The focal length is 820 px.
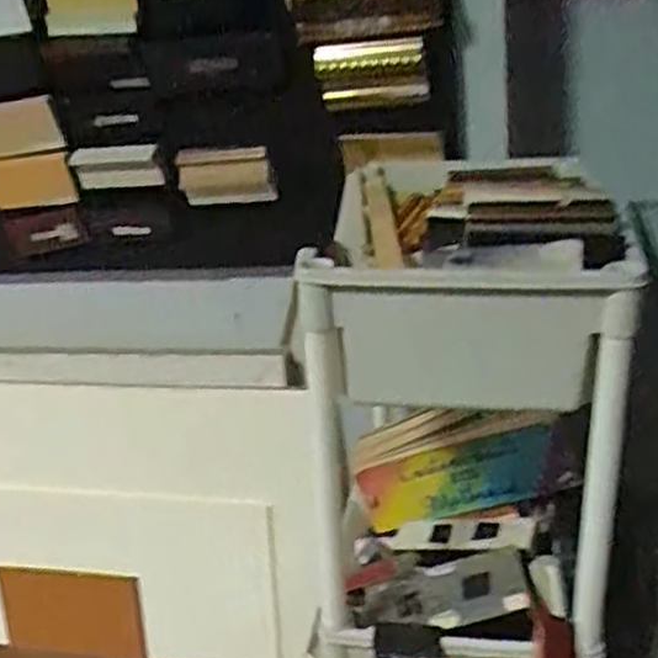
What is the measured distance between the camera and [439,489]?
2.575 feet

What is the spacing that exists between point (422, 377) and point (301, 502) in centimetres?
47.8

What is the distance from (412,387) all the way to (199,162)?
0.388 m

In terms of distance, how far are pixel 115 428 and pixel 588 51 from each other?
0.671 m

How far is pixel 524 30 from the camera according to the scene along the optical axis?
2.543 feet

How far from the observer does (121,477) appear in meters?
0.994

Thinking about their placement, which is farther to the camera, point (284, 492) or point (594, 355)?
point (284, 492)

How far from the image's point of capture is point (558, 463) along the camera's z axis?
0.729m

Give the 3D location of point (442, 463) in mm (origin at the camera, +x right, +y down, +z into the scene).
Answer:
(108, 127, 776)

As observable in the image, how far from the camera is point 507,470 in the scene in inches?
29.70

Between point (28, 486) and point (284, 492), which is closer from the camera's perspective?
point (284, 492)

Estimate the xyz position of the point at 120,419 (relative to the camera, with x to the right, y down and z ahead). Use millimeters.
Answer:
(-248, 108, 978)

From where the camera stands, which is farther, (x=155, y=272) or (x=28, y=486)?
(x=28, y=486)

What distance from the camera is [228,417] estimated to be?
3.048 ft

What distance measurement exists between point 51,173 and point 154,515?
41.6cm

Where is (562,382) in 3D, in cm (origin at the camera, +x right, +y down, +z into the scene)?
(14.6, 3.4, 51.3)

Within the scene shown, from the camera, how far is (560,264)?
477 millimetres

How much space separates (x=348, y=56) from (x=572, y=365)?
39.3 cm

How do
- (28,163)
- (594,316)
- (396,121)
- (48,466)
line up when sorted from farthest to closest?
1. (48,466)
2. (28,163)
3. (396,121)
4. (594,316)

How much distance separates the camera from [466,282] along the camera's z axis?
1.575 ft

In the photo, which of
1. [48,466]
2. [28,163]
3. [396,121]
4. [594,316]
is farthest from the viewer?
[48,466]

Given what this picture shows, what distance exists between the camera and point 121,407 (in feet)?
3.193

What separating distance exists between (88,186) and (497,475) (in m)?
0.521
